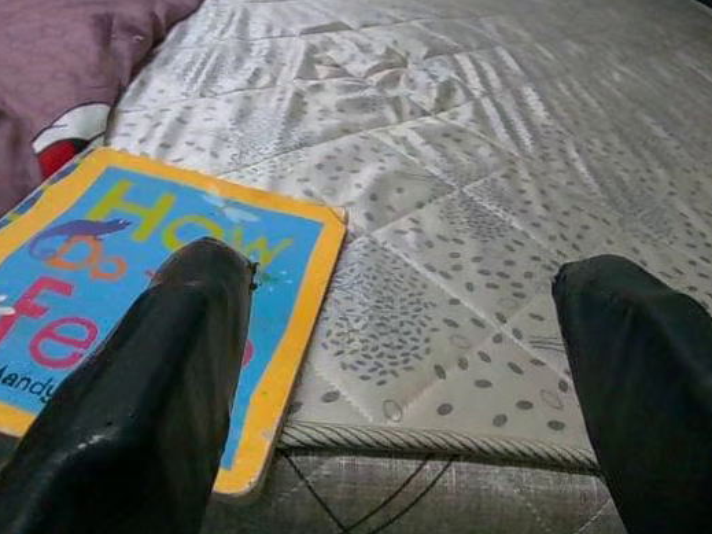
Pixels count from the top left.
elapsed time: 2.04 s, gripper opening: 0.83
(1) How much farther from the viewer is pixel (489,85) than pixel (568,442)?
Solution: 13 inches
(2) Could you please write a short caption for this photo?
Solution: A colourful children's book lies on a pale patterned mattress between two dark gripper fingers.
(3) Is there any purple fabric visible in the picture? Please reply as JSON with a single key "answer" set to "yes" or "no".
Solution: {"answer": "yes"}
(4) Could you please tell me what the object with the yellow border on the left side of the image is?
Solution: It is a children's book with a blue and yellow cover.
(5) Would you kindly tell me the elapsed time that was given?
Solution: 2.04 s
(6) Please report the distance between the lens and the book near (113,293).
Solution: 10 inches
